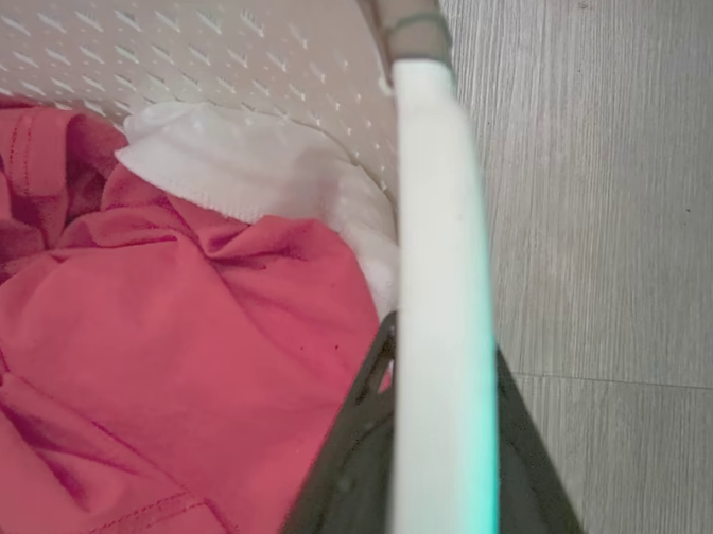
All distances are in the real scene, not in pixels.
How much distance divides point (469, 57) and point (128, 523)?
1.053 feet

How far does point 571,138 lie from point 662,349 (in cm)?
14.5

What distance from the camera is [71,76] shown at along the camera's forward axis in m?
0.184

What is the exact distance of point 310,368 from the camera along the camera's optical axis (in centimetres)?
15.5

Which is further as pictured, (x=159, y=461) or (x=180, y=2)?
(x=159, y=461)

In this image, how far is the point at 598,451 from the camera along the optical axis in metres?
0.306

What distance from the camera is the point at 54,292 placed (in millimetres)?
169

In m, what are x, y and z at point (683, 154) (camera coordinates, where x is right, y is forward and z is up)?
(0.207, 0.303, 0.071)

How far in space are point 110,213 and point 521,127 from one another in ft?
0.835

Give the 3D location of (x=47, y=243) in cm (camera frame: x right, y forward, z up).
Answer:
(-10.9, 20.0, 0.9)

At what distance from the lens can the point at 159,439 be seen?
162 millimetres

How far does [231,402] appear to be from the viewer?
15.7 centimetres

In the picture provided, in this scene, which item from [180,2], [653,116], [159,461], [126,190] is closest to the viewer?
[180,2]

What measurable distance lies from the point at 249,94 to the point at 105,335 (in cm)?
8.5

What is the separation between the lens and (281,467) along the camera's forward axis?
0.157 meters

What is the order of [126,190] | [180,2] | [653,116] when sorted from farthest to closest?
[653,116]
[126,190]
[180,2]

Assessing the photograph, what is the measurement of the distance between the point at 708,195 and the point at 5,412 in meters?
0.356

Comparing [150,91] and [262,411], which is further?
[150,91]

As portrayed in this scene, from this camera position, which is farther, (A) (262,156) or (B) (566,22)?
(B) (566,22)

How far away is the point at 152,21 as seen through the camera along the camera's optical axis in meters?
0.152

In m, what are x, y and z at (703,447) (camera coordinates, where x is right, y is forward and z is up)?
(0.206, 0.291, -0.108)

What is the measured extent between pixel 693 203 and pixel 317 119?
10.12 inches

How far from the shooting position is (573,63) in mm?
325
